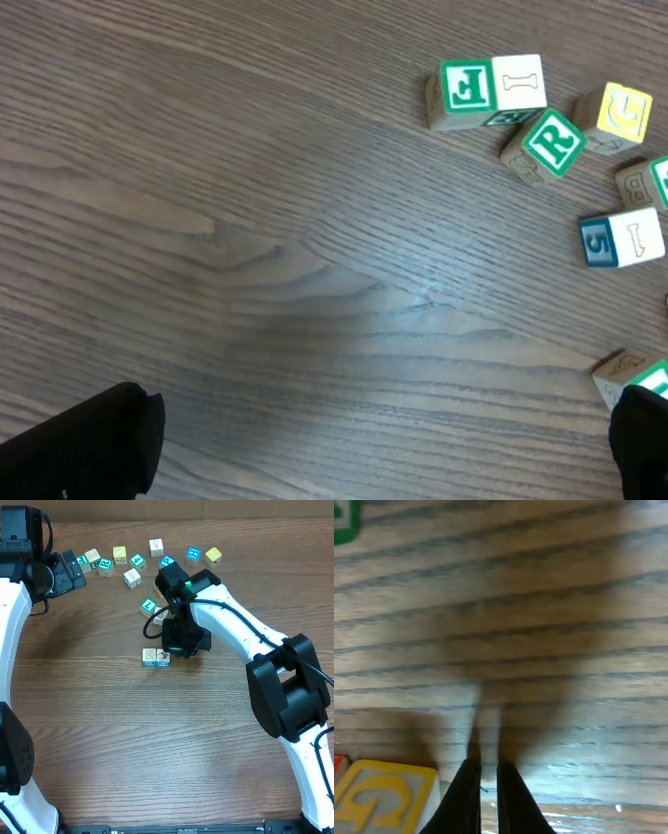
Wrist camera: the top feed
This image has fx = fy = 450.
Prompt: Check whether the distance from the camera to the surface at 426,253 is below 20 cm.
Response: no

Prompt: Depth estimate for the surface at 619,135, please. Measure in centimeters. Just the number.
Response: 24.2

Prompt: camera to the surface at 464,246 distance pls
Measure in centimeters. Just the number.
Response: 26.6

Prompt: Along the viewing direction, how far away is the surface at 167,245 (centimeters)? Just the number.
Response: 25.9

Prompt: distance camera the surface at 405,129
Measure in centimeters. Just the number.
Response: 26.8

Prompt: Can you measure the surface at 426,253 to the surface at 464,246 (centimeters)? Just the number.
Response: 2.4

